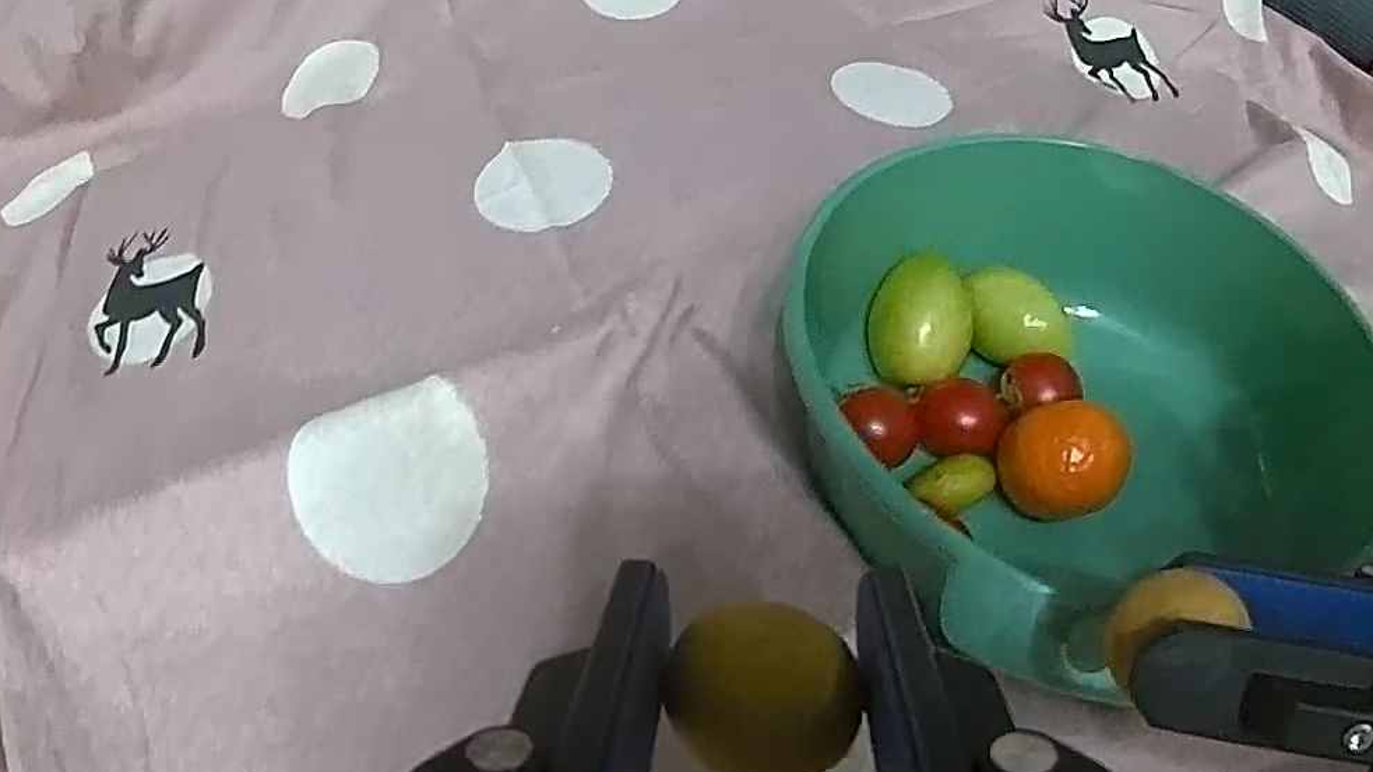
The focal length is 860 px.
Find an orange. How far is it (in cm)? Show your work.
Pixel: (1060, 461)
Endpoints: (1052, 404), (1076, 515)
Size in the image = √((1076 - 1052)² + (515 - 404)²) = 114 px
True size ≈ 3.7 cm
Depth = focal length · true size / size in the image = 860 · 3.7 / 114 = 27.9 cm
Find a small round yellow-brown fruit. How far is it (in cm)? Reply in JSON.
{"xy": [757, 687], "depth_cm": 10.4}
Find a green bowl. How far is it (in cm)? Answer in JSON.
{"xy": [1254, 391], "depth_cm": 30.6}
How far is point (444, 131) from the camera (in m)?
0.415
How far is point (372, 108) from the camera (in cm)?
42.9
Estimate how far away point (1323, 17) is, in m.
0.570
